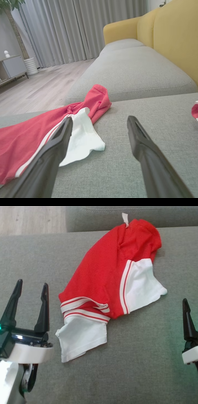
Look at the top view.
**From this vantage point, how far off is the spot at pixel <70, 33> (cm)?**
The spot at pixel <70, 33> sits about 342.8 centimetres away.

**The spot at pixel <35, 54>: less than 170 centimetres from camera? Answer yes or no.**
no

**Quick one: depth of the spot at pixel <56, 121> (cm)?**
I'd say 29.1 centimetres.

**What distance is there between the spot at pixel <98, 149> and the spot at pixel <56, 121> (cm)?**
Around 12.6 centimetres, point to point.

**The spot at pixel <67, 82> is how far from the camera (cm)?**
Depth: 203.1 centimetres.

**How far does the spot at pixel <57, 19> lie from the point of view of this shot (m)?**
Estimated at 3.336 metres.

